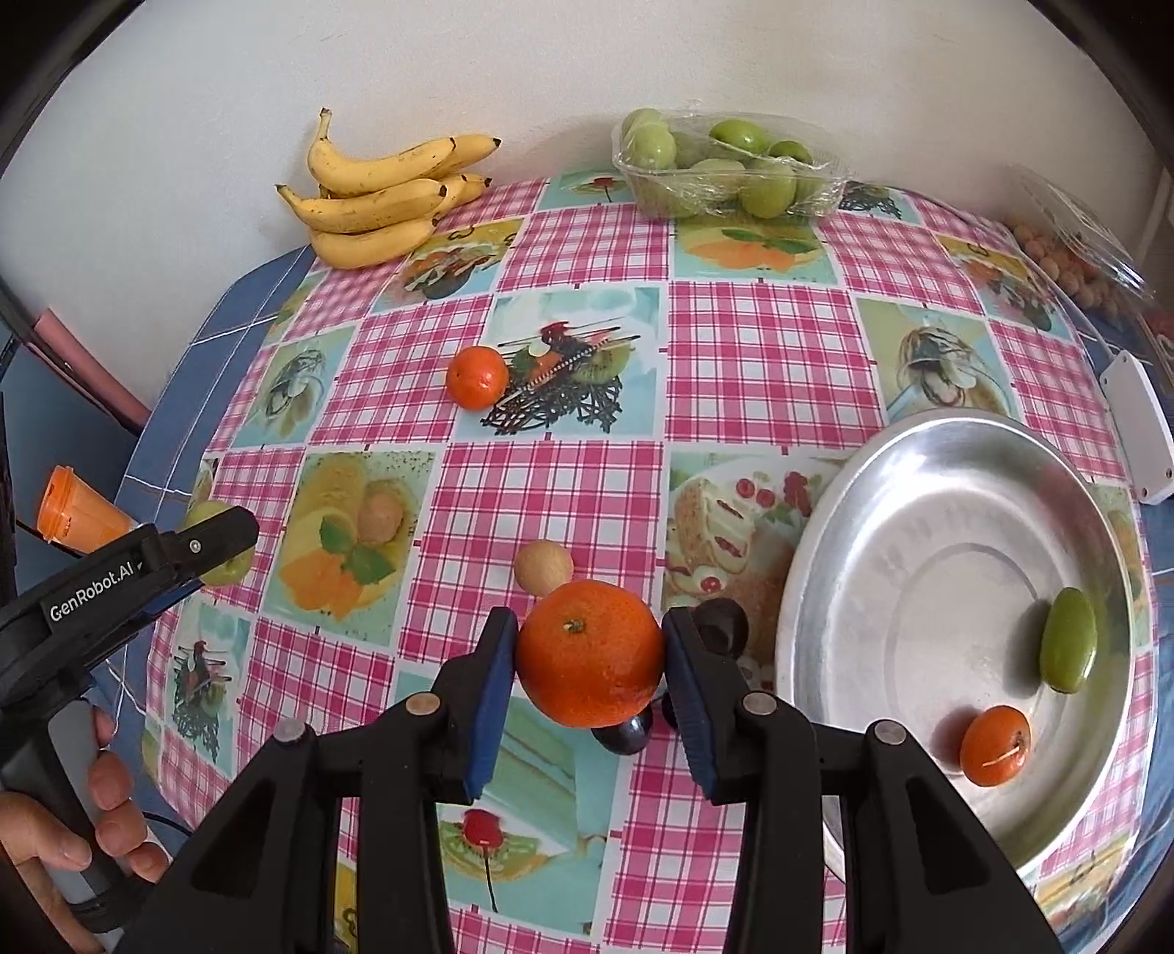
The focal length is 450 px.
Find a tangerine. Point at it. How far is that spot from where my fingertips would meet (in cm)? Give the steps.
Where the fingertips would meet: pixel (588, 628), depth ≈ 12.9 cm
Tangerine: pixel (478, 376), depth ≈ 23.6 cm
Ahead = object depth − fingertip depth = 23.6 − 12.9 = 10.7 cm
Right of the fingertips ≈ -5.9 cm
Down from the fingertips ≈ -10.7 cm
Distance = √(ahead² + right² + down²) = √(10.7² + (-5.9)² + (-10.7)²) = 16.2 cm
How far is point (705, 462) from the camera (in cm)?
21.6
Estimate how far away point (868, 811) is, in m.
0.052
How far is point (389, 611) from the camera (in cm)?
21.9
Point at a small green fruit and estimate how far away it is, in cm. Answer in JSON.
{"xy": [743, 133], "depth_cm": 25.2}
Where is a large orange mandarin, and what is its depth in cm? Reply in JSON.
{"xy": [588, 657], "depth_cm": 10.4}
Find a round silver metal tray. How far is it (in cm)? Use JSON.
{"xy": [935, 558], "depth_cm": 17.0}
